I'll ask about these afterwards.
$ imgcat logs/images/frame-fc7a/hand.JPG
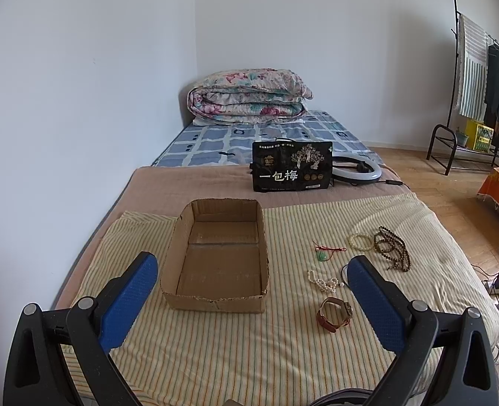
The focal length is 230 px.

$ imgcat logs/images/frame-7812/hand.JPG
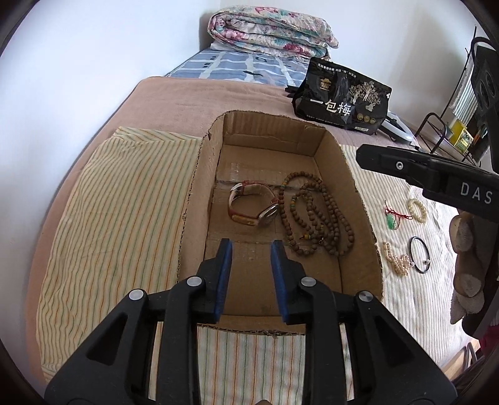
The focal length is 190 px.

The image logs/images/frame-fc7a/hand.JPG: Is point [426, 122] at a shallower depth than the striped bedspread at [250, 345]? No
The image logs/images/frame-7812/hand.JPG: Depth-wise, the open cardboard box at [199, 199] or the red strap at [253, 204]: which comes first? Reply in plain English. Should be the open cardboard box.
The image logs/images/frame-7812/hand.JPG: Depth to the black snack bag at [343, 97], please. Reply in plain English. About 358 mm.
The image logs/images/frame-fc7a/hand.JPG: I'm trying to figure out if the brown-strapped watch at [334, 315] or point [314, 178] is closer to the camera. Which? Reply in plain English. The brown-strapped watch at [334, 315] is nearer the lens.
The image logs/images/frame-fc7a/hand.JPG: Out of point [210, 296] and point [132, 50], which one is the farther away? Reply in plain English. I think point [132, 50].
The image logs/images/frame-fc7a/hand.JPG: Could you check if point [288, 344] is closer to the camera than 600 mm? Yes
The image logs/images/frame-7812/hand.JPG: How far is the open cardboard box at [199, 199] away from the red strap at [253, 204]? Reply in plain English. Straight line: 72 mm.
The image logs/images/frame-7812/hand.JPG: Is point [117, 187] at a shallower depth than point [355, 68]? Yes
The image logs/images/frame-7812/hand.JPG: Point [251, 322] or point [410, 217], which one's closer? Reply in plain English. Point [251, 322].
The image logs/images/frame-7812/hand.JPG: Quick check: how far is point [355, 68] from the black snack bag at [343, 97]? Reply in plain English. Close to 1441 mm.
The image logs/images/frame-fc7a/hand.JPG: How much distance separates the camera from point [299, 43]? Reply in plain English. About 1417 mm.
